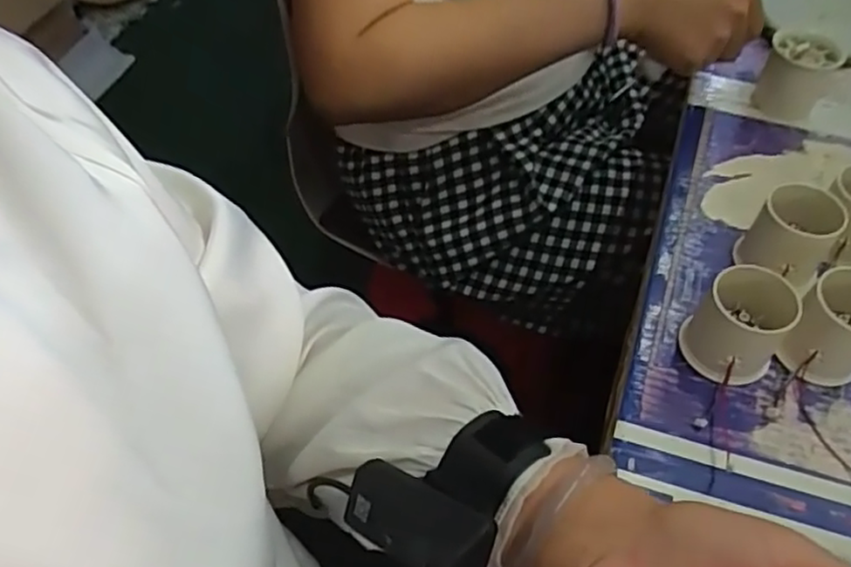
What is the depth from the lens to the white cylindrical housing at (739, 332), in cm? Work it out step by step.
Edges: (777, 273), (703, 377)
Real size across the line of sight ~ 7.7 cm
Size in the image = sqrt((777 - 703)**2 + (377 - 273)**2) = 128 px
Focal length ~ 680 px
Distance = focal length * real size / size in the image = 680 * 7.7 / 128 = 40.9 cm
